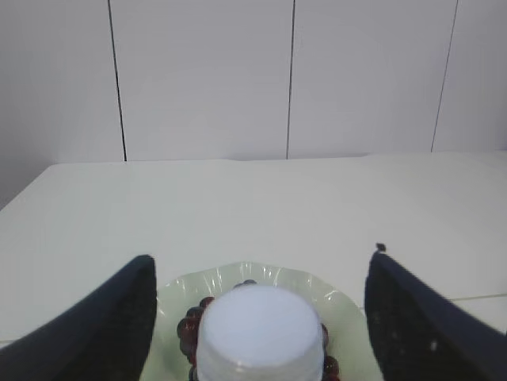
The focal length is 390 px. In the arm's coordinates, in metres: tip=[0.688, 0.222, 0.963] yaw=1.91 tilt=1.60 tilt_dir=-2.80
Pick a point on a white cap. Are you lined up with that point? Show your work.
White cap: pixel (260, 332)
Where the gripper would land if it went straight down: (259, 312)
Gap right in the image ≈ 0.000 m
Gap up in the image ≈ -0.008 m
Image right, in the arm's axes = (cos(yaw), sin(yaw)) = (cos(1.91), sin(1.91)) = (-0.333, 0.943)
Image up, in the arm's axes = (-sin(yaw), cos(yaw)) = (-0.943, -0.333)
Move = gap right · image right + gap up · image up = 0.000 · (-0.333, 0.943) + (-0.008) · (-0.943, -0.333) = (0.008, 0.003) m
Goal = tip + move = (0.688, 0.222) + (0.008, 0.003) = (0.696, 0.225) m
Length of the move = √(0.008² + 0.003²) = 0.009 m
Lined up (within 0.02 m)? 0.009 < 0.02, so yes
